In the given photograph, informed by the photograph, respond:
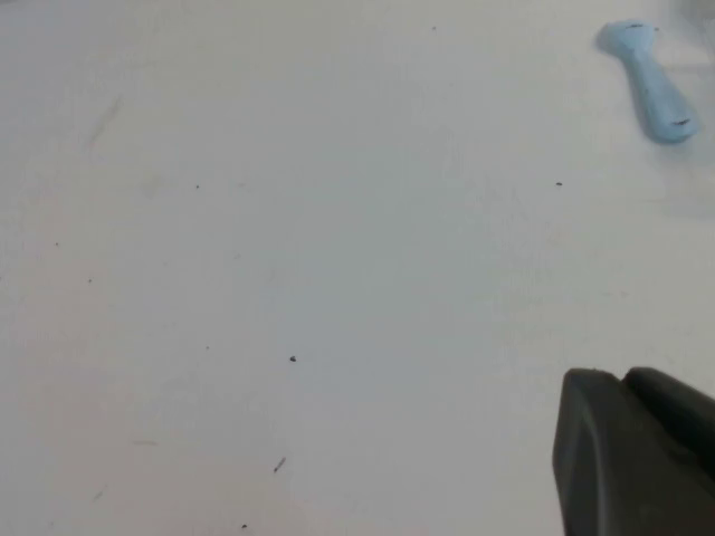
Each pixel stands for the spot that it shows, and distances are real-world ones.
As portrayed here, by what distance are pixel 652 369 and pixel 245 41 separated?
0.442 m

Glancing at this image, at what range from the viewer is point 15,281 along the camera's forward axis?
0.397 metres

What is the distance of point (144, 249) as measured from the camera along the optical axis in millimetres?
399

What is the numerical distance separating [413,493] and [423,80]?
1.043 ft

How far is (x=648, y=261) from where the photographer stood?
1.076 ft

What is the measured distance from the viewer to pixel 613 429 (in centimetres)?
9.2

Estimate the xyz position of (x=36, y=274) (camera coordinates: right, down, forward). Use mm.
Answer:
(-188, 0, 399)

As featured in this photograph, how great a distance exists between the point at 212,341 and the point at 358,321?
0.240ft

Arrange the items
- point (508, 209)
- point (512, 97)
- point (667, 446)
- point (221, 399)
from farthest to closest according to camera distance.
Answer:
point (512, 97) > point (508, 209) > point (221, 399) > point (667, 446)

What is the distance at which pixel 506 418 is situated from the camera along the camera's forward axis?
0.924 feet

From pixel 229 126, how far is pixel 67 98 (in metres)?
0.162

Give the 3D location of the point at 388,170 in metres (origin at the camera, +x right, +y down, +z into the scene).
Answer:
(0.017, -0.064, 0.417)

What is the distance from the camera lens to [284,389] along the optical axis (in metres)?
0.309

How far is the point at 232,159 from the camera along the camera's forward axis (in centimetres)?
45.5

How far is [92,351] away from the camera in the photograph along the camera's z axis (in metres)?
0.346

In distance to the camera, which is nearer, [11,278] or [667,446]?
[667,446]

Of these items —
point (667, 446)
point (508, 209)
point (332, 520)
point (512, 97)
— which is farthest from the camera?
point (512, 97)

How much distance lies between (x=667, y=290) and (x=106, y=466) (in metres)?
0.262

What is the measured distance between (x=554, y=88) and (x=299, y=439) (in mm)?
294

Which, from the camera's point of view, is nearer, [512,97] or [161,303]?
[161,303]

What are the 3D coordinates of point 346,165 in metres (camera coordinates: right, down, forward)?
(-0.008, -0.069, 0.427)

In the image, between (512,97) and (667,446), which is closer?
(667,446)

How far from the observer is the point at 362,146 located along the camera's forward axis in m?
0.440
